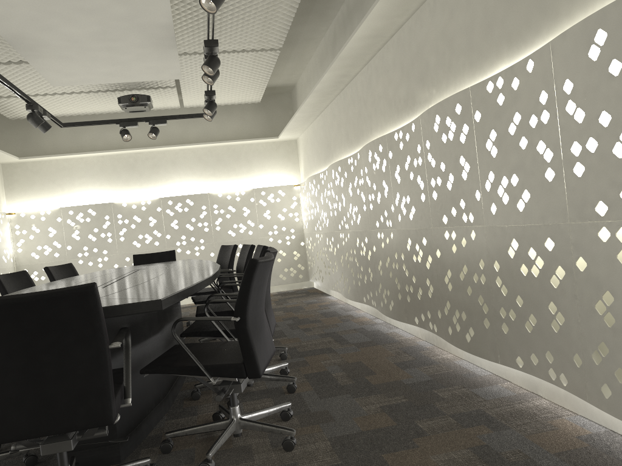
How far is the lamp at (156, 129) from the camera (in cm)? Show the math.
Opposite edges: (155, 120), (155, 139)
Actual size ≈ 19.5 cm
Size in the image = 139 − 120 = 19 px
Focal length ≈ 540 px
Depth = focal length × actual size / size in the image = 540 × 19.5 / 19 = 554.2 cm
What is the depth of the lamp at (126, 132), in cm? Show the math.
Opposite edges: (128, 121), (128, 141)
Actual size ≈ 19.8 cm
Size in the image = 141 − 121 = 20 px
Depth = focal length × actual size / size in the image = 540 × 19.8 / 20 = 534.6 cm
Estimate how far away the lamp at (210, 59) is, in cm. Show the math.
Opposite edges: (211, 39), (211, 76)
Actual size ≈ 23.4 cm
Size in the image = 76 − 39 = 37 px
Depth = focal length × actual size / size in the image = 540 × 23.4 / 37 = 341.5 cm
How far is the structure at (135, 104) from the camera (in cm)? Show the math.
Opposite edges: (117, 103), (152, 101)
Actual size ≈ 36.1 cm
Size in the image = √((152 − 117)² + (103 − 101)²) = 35 px
Depth = focal length × actual size / size in the image = 540 × 36.1 / 35 = 557.0 cm
